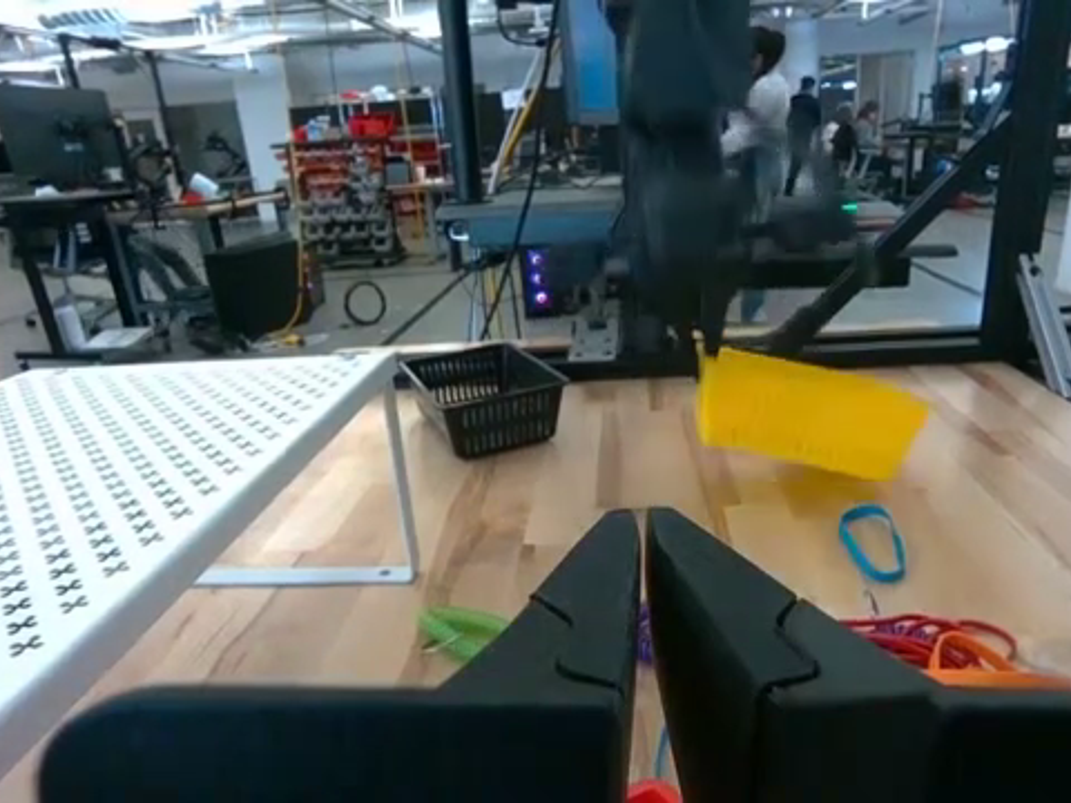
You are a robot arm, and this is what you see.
<question>I want the one farther from the camera, the yellow basket or the white rack.</question>
<answer>yellow basket</answer>
<question>Could you tell me how long the yellow basket is in the real world, in centimetres? Just the number.</question>
<answer>15.1</answer>
<question>Set the gripper width for the yellow basket: how wide is it, in centimetres? Just the number.</question>
<answer>6.4</answer>
